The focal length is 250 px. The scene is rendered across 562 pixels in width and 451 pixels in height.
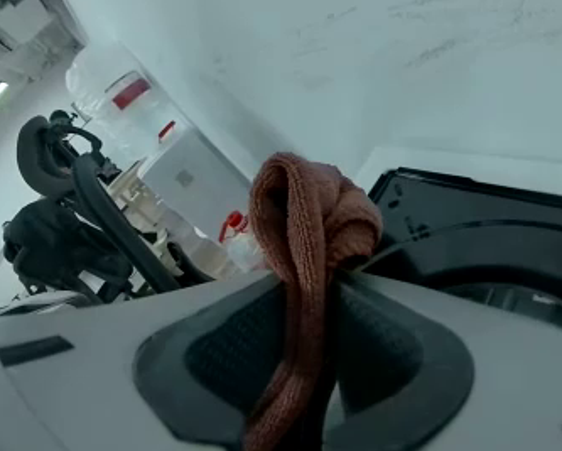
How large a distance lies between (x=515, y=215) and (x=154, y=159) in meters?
1.071

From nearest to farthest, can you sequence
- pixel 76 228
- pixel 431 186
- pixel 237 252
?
pixel 431 186
pixel 237 252
pixel 76 228

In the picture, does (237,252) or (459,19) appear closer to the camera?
(459,19)

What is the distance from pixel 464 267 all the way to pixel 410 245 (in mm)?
31

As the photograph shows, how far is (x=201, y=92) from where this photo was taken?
50.7 centimetres

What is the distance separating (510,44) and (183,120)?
1071 mm

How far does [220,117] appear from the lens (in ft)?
1.881

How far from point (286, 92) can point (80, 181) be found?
348mm

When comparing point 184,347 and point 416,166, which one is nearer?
point 184,347

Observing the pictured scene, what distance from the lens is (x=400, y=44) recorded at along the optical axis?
11.7cm

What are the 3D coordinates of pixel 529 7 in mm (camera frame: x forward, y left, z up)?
(51, -107, 85)

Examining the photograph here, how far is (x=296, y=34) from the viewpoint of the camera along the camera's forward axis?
171 mm

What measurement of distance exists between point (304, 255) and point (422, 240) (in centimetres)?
7.0

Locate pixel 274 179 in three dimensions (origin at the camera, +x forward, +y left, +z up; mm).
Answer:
(97, 3, 17)

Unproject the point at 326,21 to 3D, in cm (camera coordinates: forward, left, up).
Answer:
(13.8, -3.0, 14.1)

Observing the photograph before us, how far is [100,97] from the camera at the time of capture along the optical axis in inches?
30.25

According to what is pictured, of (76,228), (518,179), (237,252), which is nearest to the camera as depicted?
(518,179)

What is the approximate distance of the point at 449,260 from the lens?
0.109m

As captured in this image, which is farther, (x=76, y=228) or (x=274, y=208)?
(x=76, y=228)

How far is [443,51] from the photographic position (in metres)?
0.103

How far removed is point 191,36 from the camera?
0.304m

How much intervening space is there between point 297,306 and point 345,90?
0.587 feet

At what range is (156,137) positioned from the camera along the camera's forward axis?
934 mm
